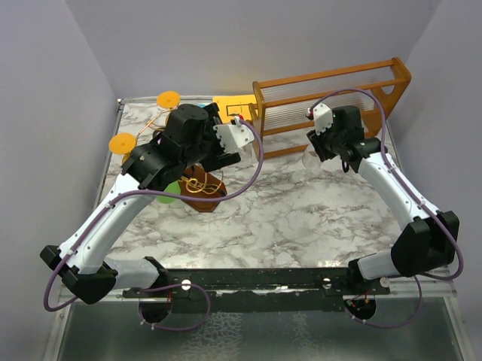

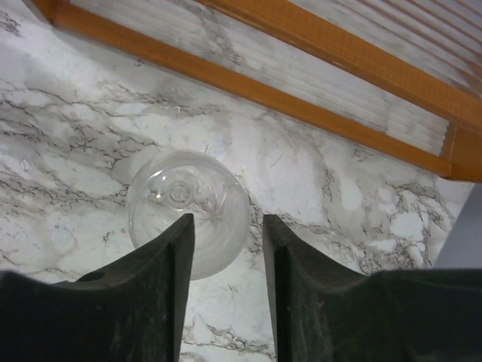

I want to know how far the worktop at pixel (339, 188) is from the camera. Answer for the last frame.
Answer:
14.4 inches.
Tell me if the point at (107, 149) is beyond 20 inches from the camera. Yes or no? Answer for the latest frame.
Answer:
No.
